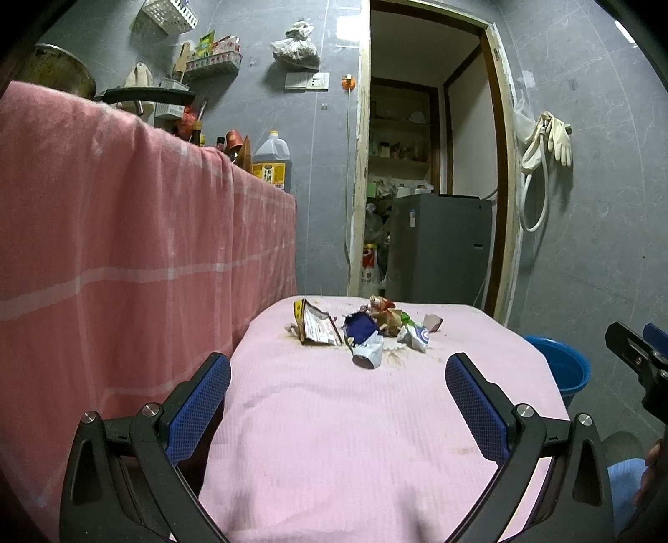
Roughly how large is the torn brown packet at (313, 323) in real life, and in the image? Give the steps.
True size ≈ 7.0 cm
Endpoints: (302, 298), (323, 344)
Apparent size = √((323 - 302)² + (344 - 298)²) = 51 px
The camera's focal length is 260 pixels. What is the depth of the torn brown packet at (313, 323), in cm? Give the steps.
Distance from the camera = focal length · true size / apparent size = 260 · 7.0 / 51 = 35.7 cm
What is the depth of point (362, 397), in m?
0.235
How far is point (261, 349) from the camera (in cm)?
31.4
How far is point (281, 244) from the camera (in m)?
0.642
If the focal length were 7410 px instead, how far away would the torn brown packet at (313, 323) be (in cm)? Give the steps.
Distance from the camera = focal length · true size / apparent size = 7410 · 7.0 / 51 = 1017.1 cm
